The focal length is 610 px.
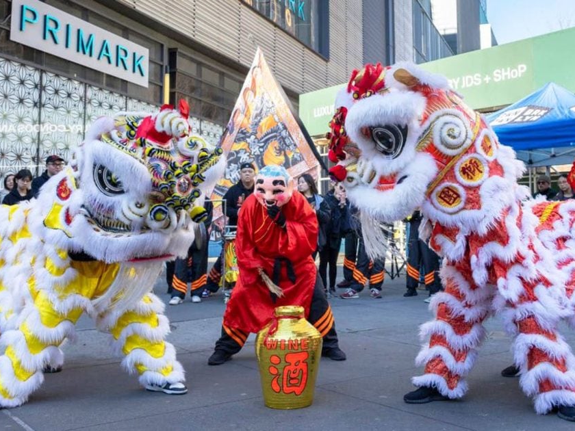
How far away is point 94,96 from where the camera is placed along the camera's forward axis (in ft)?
39.6

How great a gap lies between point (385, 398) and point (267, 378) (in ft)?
2.40

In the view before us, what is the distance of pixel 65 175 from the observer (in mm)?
3628

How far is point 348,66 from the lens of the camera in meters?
22.4

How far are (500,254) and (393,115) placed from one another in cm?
90

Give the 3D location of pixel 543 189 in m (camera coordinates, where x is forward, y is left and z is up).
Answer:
(7.97, -3.37, 0.35)

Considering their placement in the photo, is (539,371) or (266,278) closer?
(539,371)

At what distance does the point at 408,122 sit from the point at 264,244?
1.70 metres

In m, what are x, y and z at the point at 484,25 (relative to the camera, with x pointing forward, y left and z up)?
(66.20, -21.62, 20.79)

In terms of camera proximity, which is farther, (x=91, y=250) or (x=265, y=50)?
(x=265, y=50)

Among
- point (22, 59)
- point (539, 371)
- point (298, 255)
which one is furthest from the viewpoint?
point (22, 59)

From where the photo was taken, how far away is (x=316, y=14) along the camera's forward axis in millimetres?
20272

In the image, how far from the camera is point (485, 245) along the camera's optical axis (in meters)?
3.14

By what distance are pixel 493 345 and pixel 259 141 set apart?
578 centimetres

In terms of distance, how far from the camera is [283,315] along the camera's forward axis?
3454mm

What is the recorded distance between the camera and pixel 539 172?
11.6 meters

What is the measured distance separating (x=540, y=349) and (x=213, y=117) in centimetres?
1371

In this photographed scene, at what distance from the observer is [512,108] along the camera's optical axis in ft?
27.0

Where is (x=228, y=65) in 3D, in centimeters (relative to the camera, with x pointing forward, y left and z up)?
(1621, 156, 401)

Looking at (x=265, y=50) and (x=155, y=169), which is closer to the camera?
(x=155, y=169)

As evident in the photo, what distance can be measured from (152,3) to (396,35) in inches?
686

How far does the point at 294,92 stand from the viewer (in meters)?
18.7

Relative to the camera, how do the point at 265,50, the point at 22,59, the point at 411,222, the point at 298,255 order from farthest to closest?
1. the point at 265,50
2. the point at 22,59
3. the point at 411,222
4. the point at 298,255
